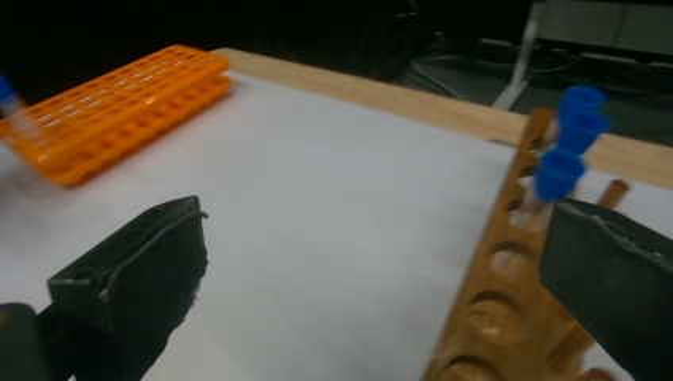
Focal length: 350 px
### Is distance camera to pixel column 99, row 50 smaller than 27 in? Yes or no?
No.

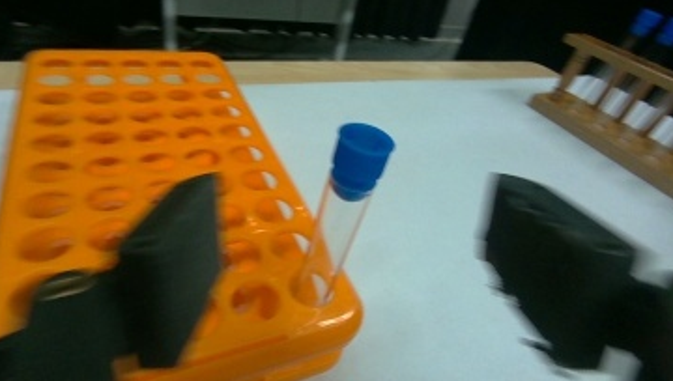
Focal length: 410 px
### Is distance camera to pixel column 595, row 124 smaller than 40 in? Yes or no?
Yes.

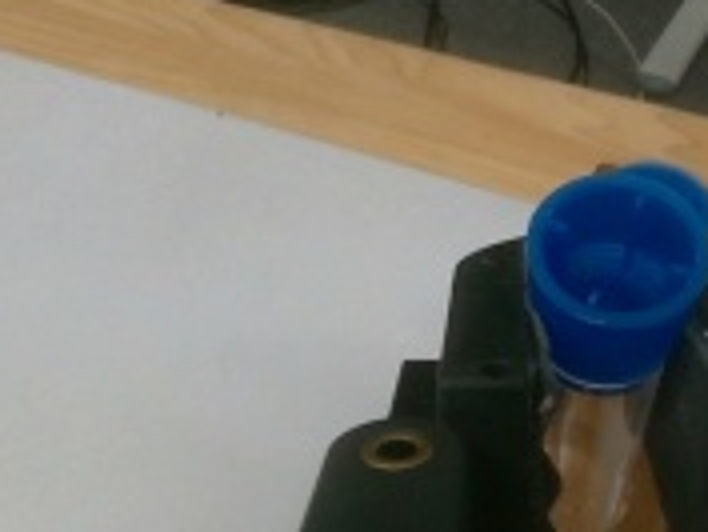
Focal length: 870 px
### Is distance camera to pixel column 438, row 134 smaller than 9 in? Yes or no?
No.

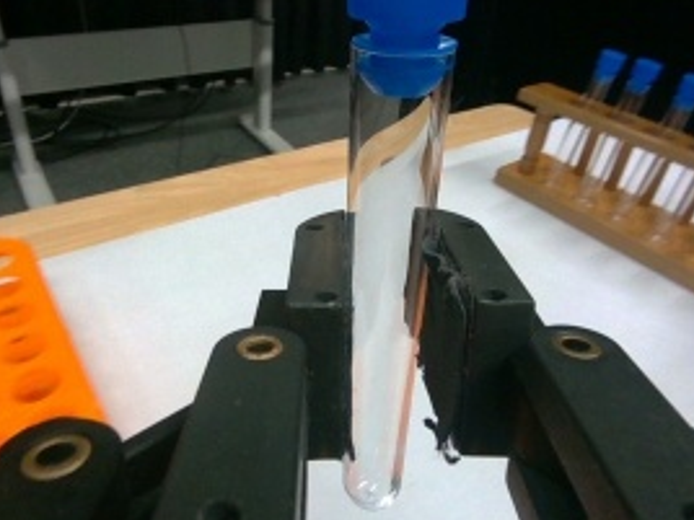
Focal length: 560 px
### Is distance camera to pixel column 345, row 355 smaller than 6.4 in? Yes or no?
Yes.

